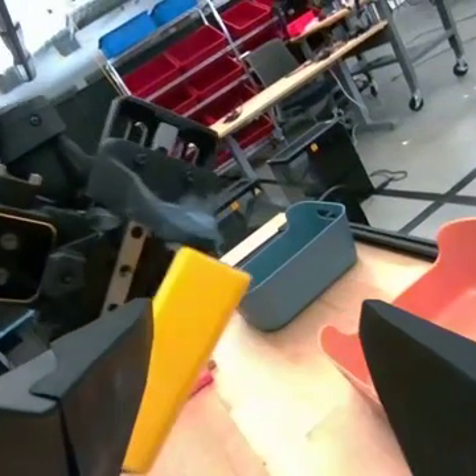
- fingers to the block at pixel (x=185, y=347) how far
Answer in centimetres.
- My estimate: 3.7 cm.
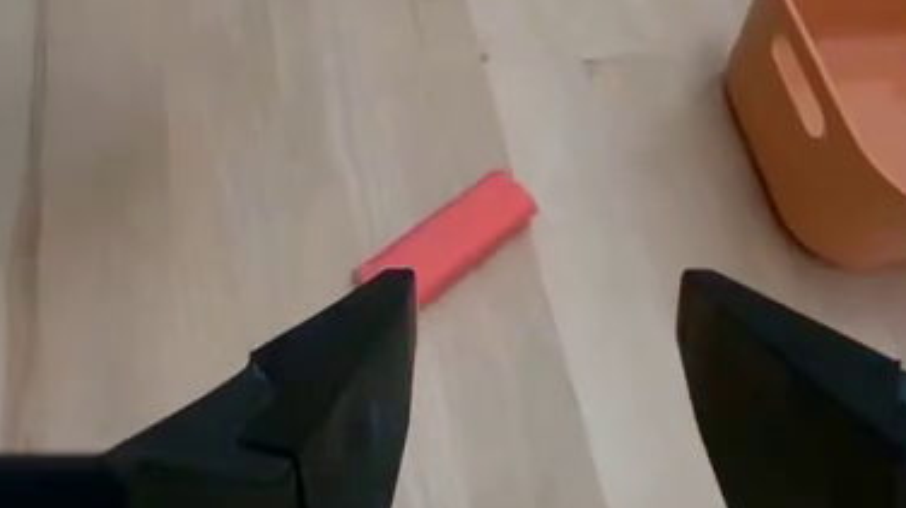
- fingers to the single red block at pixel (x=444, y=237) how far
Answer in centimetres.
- My estimate: 19.3 cm.
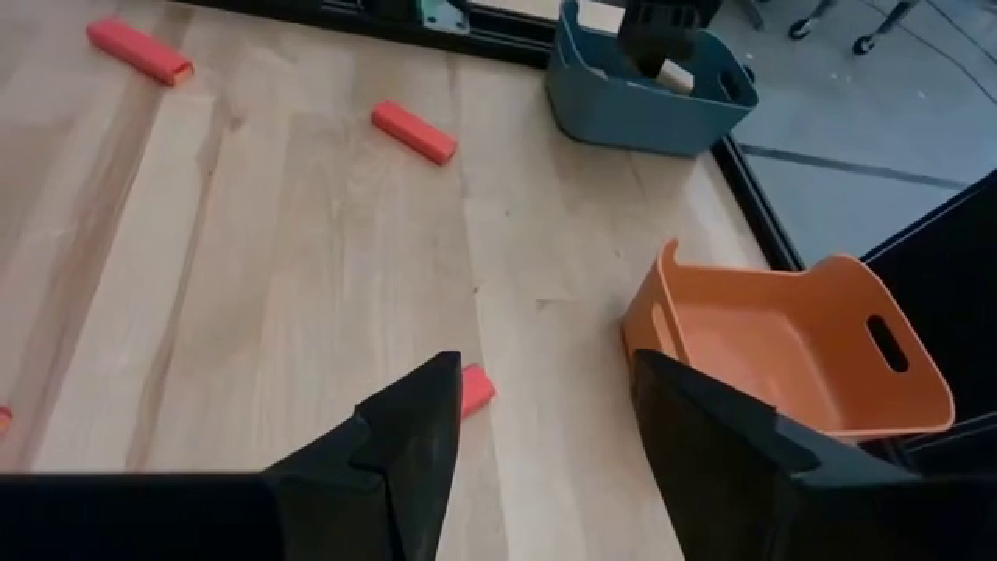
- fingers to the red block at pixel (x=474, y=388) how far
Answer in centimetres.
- My estimate: 21.2 cm.
